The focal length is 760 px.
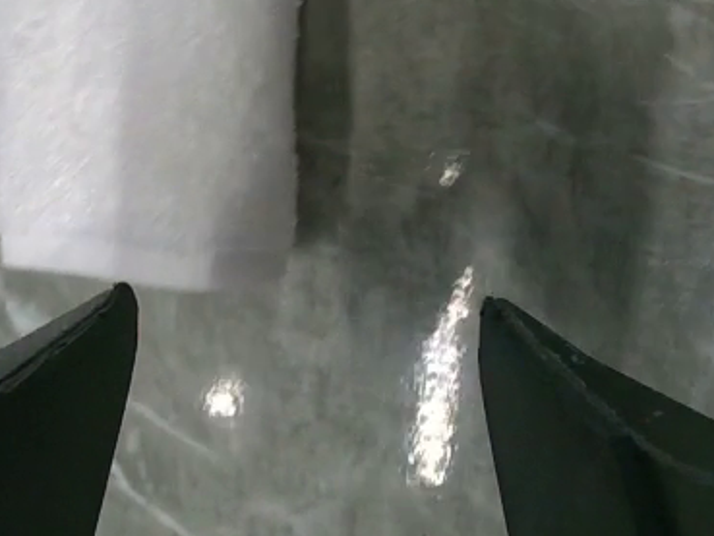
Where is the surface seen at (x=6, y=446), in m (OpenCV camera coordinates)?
(-0.043, 0.022, 0.093)

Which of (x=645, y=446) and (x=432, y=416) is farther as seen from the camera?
(x=432, y=416)

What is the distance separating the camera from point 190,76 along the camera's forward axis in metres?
0.172

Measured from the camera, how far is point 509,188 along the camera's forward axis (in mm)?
195

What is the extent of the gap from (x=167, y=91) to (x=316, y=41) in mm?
50

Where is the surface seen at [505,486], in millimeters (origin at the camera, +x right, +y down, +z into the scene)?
(25, 37, 130)

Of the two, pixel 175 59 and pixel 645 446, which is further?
pixel 175 59

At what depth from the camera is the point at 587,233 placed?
190 millimetres

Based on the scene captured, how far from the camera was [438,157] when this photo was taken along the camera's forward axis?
199 millimetres

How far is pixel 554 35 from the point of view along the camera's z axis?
0.605 ft

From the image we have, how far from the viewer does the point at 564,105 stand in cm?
18.7

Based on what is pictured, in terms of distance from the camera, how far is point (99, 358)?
0.418 feet

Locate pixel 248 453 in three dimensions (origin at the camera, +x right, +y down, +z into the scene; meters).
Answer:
(-0.033, 0.057, 0.235)

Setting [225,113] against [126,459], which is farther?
[126,459]

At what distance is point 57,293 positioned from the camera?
0.249 metres

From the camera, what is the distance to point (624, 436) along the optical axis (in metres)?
0.083

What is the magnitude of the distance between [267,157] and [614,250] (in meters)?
0.088

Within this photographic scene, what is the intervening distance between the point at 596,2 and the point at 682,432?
12.7cm

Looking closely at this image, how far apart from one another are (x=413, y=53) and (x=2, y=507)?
5.76 inches

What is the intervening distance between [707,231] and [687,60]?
40 mm

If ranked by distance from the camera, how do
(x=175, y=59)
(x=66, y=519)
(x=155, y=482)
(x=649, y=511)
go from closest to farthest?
(x=649, y=511) < (x=66, y=519) < (x=175, y=59) < (x=155, y=482)

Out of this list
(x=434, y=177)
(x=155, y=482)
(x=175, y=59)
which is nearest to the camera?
(x=175, y=59)

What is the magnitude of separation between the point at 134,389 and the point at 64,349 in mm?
140
